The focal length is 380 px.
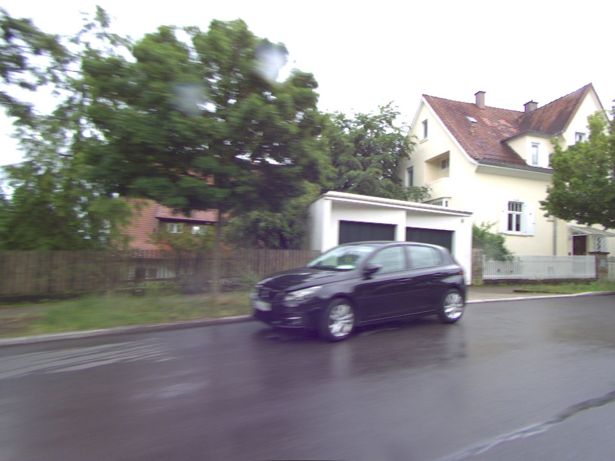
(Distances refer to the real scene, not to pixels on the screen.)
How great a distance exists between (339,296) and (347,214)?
8295 mm

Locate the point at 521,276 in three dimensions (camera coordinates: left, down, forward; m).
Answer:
(-9.27, 1.93, 16.50)

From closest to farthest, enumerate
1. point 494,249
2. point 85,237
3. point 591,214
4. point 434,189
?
point 85,237 < point 591,214 < point 494,249 < point 434,189

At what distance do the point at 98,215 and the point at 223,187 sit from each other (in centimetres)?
492

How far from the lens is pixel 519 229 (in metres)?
20.0

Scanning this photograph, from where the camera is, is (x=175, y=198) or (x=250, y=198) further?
(x=250, y=198)

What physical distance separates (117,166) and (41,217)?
7.01 m

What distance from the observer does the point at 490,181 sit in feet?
64.5

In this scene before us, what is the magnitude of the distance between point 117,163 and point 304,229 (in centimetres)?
895

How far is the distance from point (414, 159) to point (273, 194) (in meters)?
18.7

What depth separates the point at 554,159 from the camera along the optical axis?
556 inches

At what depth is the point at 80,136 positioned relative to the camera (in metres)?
11.4

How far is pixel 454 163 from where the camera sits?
2091 centimetres

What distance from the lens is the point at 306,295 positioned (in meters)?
5.28

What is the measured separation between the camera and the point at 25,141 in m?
10.4

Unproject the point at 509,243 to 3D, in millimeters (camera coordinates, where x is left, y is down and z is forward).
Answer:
(-10493, 646, 19737)

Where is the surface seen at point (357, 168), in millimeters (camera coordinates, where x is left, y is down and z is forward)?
(-3125, -3746, 23719)

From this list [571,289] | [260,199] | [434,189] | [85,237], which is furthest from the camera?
[434,189]

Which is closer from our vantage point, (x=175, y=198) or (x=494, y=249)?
(x=175, y=198)

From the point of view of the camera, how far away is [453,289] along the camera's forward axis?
275 inches

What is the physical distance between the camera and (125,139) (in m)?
6.34

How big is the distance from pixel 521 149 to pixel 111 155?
2052 cm
